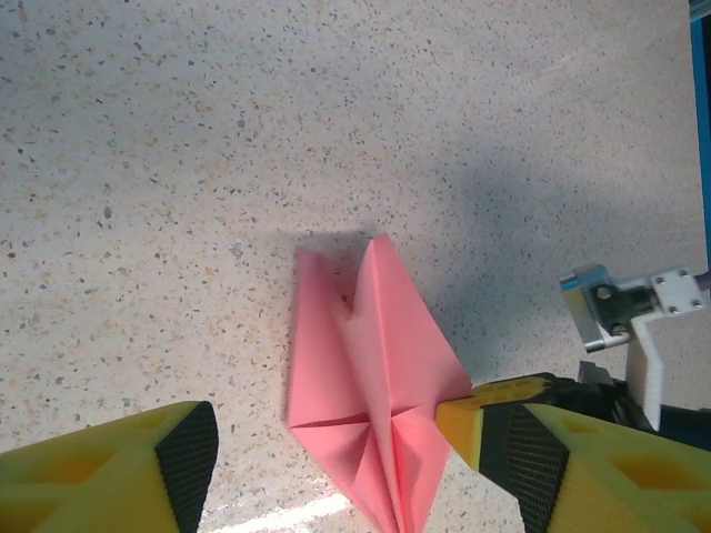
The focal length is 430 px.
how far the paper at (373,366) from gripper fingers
0.175 metres
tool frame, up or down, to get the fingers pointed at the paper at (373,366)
down
